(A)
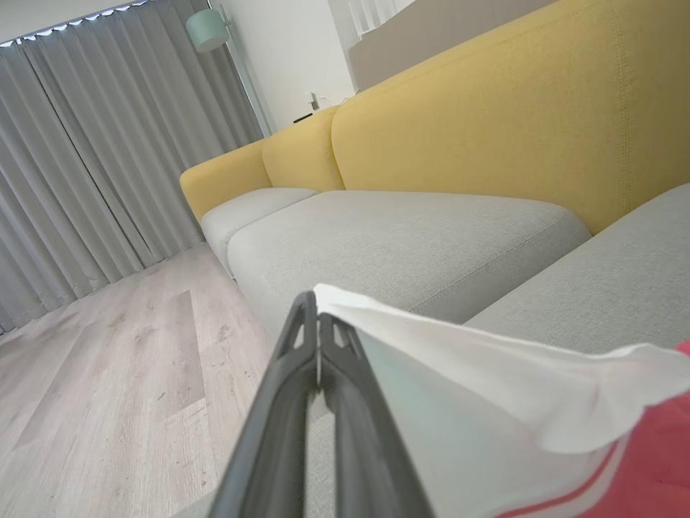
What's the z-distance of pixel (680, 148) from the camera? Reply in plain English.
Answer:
It's 638 millimeters away.
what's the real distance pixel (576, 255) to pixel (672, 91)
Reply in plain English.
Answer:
My estimate is 382 millimeters.
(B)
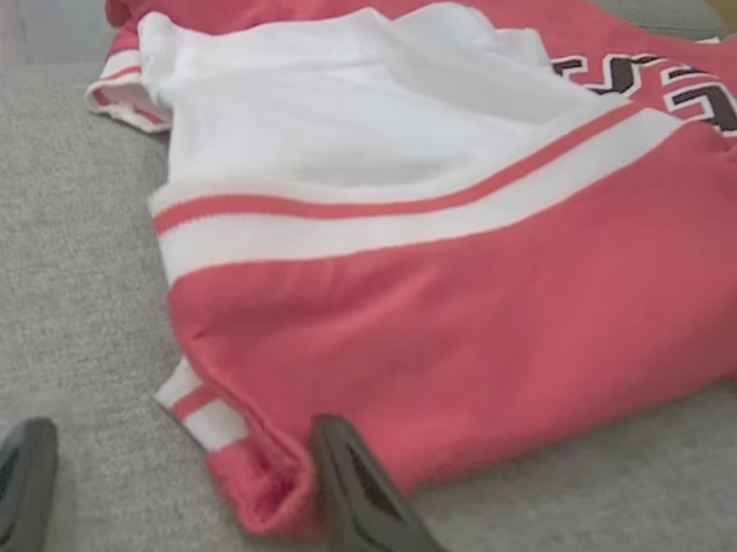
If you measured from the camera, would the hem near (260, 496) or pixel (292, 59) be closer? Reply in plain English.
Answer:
That's the hem near (260, 496).
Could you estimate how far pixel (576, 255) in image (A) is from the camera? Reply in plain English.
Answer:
Depth: 476 millimeters.
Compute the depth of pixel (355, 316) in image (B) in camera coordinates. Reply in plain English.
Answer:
I'd estimate 113 millimeters.
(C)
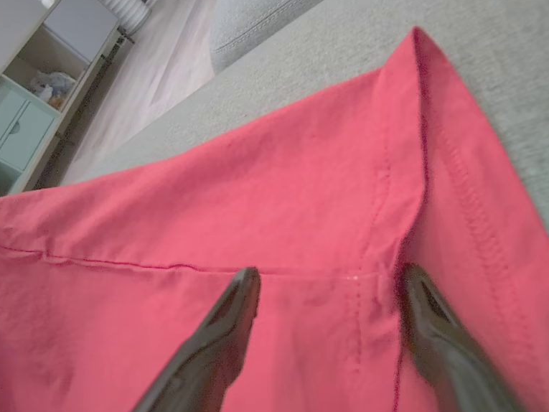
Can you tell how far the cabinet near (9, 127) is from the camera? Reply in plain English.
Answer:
That's 2007 millimeters.
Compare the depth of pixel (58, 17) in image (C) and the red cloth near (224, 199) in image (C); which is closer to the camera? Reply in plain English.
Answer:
The red cloth near (224, 199) in image (C) is the nearer one.
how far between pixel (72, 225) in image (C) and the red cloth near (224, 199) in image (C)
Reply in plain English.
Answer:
I'd say 94 millimeters.
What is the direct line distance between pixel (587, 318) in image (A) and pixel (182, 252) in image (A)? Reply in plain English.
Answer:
About 3315 millimeters apart.
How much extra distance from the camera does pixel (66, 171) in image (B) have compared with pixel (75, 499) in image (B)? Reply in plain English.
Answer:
74 millimeters, approximately.
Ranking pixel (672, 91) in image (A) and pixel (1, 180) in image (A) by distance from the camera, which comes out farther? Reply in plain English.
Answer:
I'd go with pixel (1, 180) in image (A).
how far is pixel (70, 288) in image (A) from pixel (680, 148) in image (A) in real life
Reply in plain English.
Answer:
Close to 3717 millimeters.
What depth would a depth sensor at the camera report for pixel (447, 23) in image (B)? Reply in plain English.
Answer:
Approximately 212 millimeters.
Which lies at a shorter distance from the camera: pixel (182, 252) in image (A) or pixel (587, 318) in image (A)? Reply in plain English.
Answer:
Pixel (587, 318) in image (A) is in front.
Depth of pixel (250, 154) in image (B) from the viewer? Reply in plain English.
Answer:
Close to 133 millimeters.
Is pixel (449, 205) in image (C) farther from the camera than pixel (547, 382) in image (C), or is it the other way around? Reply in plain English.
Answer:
My answer is pixel (449, 205) in image (C).
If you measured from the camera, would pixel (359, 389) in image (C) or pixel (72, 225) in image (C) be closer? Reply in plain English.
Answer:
It's pixel (359, 389) in image (C).
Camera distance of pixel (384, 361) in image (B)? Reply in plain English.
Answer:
111 millimeters or so.
